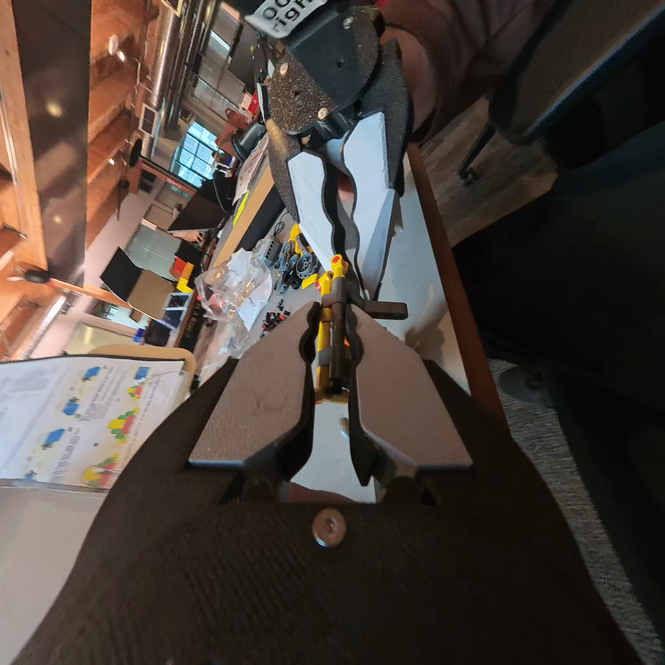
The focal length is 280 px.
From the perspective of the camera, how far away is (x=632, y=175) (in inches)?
7.80

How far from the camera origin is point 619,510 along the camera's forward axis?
25.0 centimetres

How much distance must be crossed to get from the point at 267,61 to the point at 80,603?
887 mm

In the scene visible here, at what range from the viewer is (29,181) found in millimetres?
4076

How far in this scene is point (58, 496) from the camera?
424mm

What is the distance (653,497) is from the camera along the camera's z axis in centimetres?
22.8

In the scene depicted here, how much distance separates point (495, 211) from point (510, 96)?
0.96 meters

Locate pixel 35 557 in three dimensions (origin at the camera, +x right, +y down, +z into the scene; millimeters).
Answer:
(-418, 316, 392)

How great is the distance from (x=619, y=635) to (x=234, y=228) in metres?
0.84

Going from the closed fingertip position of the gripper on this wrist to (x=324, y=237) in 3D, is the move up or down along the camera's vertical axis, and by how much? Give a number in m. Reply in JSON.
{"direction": "up", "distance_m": 0.043}

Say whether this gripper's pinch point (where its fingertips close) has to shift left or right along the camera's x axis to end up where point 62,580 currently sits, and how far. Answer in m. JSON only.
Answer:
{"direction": "left", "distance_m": 0.372}

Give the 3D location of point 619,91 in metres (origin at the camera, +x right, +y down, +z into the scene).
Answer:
(0.466, -0.392, 0.454)

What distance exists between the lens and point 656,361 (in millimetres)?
177

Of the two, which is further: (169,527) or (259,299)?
(259,299)

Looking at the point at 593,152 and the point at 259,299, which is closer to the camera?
the point at 259,299

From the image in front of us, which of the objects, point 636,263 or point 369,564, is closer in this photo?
point 369,564

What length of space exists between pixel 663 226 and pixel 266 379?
25.8 centimetres

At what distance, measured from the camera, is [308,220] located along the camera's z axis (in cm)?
17.6

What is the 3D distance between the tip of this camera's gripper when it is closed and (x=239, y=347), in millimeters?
446

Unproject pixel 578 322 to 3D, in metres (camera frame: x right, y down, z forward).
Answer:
(0.191, -0.008, 0.217)

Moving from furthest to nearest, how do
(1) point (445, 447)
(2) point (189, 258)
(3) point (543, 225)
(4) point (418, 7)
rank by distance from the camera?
(2) point (189, 258)
(3) point (543, 225)
(4) point (418, 7)
(1) point (445, 447)

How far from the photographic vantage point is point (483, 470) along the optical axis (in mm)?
63

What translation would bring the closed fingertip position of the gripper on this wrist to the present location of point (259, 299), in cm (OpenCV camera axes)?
(-13.5, -4.7, 36.6)

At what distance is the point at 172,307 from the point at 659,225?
7.800ft

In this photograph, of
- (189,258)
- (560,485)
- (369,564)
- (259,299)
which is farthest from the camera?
(189,258)

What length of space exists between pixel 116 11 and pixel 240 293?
6.62m

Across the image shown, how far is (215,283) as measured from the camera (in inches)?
22.63
